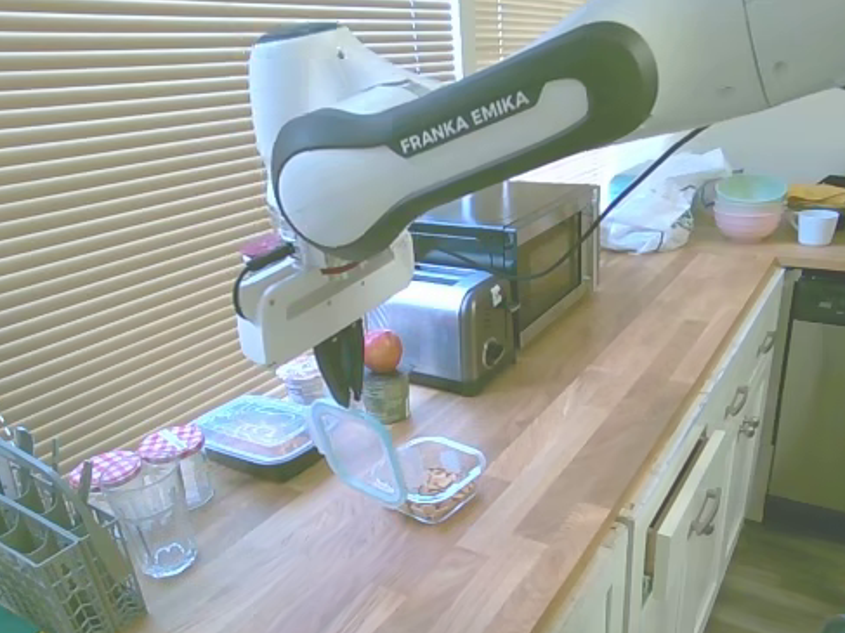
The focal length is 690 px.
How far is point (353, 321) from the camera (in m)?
0.663
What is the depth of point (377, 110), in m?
0.445
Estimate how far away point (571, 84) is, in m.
0.364
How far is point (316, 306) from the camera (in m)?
0.604
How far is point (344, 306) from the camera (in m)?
0.634
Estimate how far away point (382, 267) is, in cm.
65.9
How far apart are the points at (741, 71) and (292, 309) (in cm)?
38.4
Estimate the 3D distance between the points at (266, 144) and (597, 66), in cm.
28.1
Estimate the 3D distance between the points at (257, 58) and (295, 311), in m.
0.196
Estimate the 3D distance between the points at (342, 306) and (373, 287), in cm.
4.2
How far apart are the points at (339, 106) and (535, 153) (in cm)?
14.4
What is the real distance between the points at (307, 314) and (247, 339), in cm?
5.6
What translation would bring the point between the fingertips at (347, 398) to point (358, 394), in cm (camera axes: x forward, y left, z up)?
-0.5, -1.2, 0.4
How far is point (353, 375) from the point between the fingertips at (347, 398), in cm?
3.5
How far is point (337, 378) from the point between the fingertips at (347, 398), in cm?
4.0
